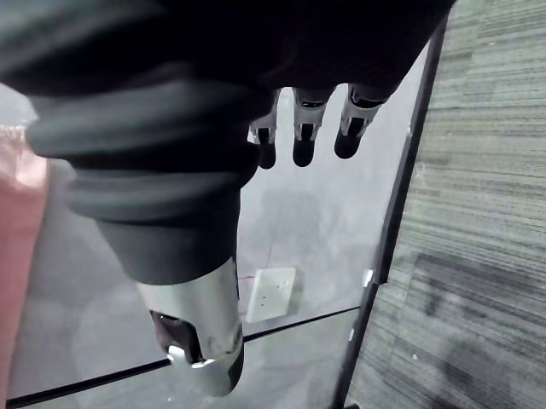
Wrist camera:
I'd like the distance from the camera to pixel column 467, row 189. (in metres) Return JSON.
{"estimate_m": 0.562}
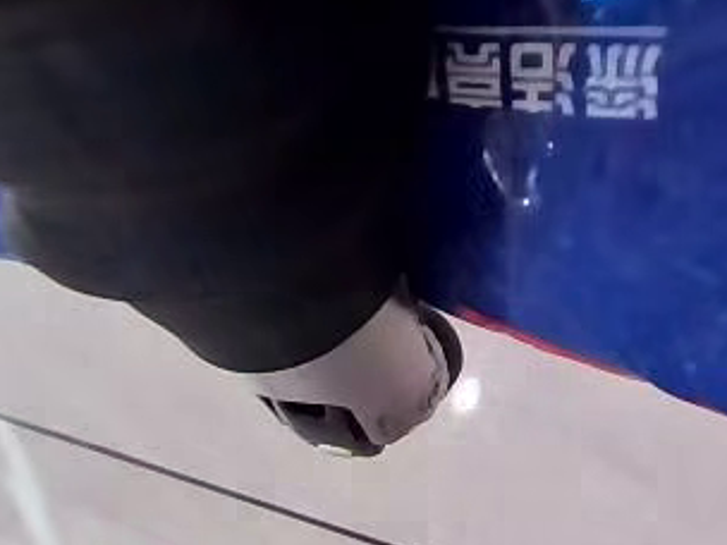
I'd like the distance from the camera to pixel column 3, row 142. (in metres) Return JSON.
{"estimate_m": 0.071}
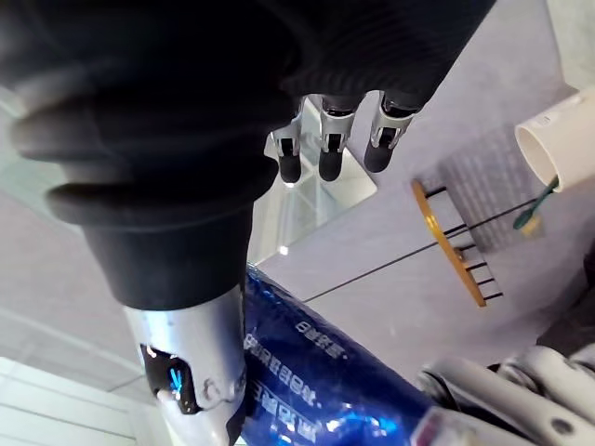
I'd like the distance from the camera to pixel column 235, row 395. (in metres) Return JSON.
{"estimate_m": 0.078}
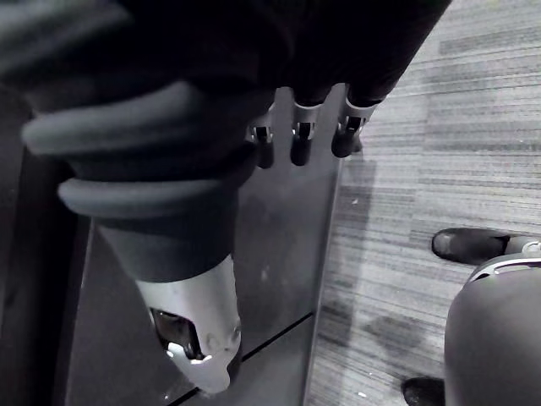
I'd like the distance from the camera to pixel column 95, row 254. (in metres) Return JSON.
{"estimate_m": 0.119}
